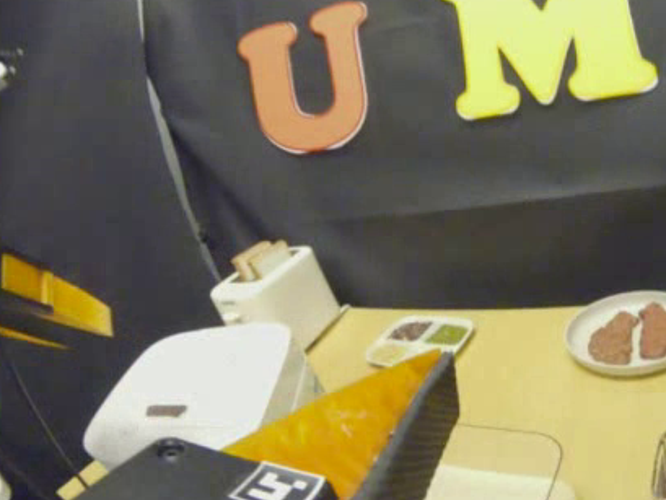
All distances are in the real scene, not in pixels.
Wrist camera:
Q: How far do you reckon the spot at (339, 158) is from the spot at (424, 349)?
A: 45.5 cm
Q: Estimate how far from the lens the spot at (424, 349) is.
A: 82.3 cm
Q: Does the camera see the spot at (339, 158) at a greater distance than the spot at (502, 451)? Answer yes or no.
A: yes
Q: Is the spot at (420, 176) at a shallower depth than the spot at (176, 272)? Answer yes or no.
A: yes
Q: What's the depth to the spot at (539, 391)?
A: 62.8 cm
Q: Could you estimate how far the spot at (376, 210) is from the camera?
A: 103.1 cm
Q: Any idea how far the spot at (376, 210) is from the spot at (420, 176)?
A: 12.2 cm
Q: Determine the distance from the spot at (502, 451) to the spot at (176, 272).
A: 80.5 cm
